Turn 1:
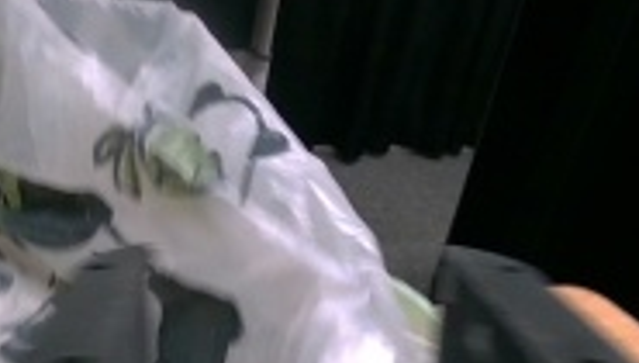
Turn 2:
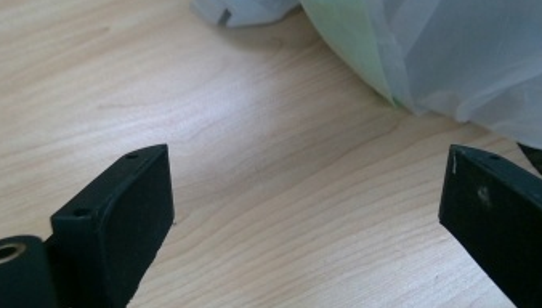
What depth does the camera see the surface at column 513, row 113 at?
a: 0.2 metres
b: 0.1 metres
a: 0.2 metres
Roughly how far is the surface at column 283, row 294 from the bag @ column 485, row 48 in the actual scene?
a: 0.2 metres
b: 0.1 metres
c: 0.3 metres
a: 0.2 metres
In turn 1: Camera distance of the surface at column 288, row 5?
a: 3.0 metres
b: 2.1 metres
b: 2.1 metres
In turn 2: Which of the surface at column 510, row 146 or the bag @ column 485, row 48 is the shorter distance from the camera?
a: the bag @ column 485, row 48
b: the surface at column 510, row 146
a: the bag @ column 485, row 48
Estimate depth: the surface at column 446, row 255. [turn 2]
0.2 metres
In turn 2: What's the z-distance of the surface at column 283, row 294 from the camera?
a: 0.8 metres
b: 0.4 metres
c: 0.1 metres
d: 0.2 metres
d: 0.2 metres
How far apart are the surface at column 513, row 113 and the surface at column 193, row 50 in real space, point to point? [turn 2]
0.2 metres
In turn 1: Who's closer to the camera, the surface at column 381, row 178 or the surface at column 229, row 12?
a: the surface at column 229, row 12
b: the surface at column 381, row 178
a: the surface at column 229, row 12
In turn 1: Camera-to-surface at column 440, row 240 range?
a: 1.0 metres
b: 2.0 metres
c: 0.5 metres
b: 2.0 metres
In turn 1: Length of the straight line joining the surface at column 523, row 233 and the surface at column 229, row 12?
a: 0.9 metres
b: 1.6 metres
a: 0.9 metres
